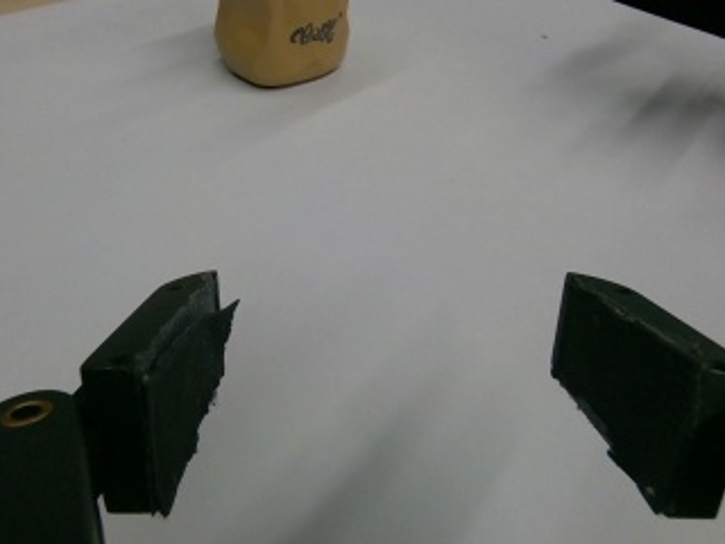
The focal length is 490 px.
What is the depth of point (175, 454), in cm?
7.6
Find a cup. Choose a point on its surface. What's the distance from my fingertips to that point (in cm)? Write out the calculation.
Where the fingertips would meet: pixel (388, 304), depth ≈ 11.4 cm
Cup: pixel (284, 41), depth ≈ 28.3 cm
Forward = object depth - fingertip depth = 28.3 - 11.4 = 16.9 cm
Right of the fingertips ≈ -4.6 cm
Down from the fingertips ≈ -14.1 cm
Straight-line distance = √(forward² + right² + down²) = √(16.9² + (-4.6)² + (-14.1)²) = 22.5 cm
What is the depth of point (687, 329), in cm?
7.6
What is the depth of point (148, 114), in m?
0.28
